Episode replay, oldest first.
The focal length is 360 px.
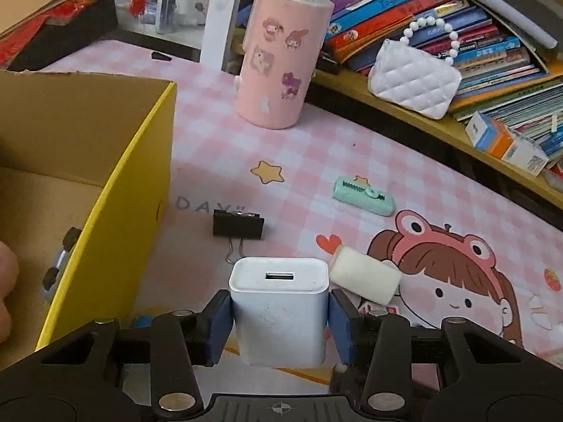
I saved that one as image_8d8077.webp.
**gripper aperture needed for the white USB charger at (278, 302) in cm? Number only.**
3.6

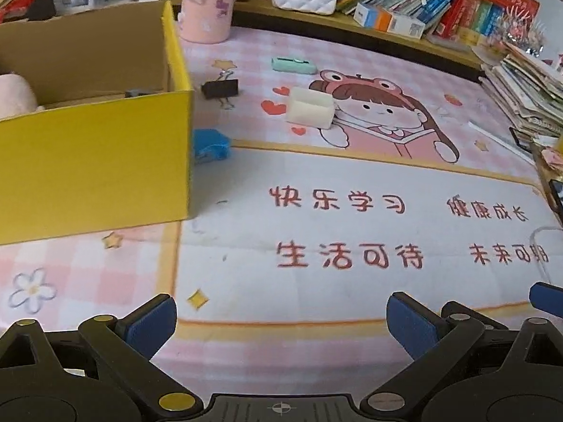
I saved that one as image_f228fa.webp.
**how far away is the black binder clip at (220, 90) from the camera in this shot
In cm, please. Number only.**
42.0

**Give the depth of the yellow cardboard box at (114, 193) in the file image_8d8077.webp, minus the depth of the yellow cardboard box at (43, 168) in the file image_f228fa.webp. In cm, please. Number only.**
-4.2

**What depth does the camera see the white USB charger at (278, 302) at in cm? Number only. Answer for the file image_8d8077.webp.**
13.1

